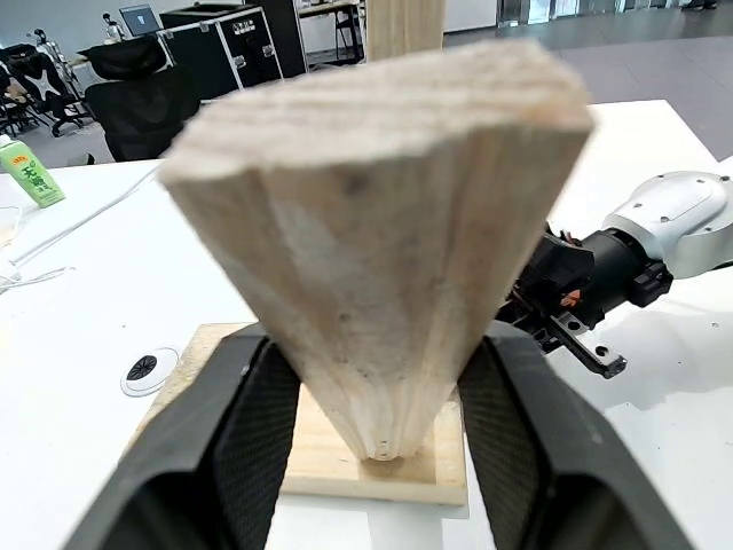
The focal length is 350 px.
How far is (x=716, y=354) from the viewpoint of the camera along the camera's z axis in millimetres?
246

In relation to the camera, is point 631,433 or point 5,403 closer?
point 631,433

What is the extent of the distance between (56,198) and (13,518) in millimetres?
657

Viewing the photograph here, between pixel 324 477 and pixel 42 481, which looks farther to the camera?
pixel 42 481

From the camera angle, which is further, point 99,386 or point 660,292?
point 99,386

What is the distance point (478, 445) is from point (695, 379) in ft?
0.838

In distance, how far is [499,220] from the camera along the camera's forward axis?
46 mm

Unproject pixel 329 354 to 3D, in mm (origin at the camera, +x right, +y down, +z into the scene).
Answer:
(-9, 11, 69)

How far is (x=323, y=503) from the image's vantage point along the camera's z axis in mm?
212

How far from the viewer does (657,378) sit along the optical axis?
241 millimetres

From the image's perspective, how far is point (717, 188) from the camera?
0.204 meters

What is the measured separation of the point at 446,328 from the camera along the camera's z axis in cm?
6.3

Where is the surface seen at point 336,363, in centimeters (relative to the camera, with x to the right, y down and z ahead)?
(-0.8, 1.3, 7.2)

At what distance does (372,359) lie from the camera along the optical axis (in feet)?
0.226

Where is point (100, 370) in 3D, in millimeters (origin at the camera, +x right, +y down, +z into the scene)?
(-258, 67, 327)

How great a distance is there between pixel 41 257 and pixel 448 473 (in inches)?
25.15

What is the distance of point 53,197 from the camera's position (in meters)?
0.661

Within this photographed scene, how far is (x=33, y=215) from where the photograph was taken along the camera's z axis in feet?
2.068

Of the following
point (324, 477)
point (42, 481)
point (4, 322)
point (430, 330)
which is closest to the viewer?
point (430, 330)

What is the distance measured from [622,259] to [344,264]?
225 mm

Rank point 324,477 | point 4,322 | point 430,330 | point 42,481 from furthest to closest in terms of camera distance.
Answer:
point 4,322, point 42,481, point 324,477, point 430,330

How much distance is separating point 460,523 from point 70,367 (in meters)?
0.376

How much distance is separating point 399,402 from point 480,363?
26mm
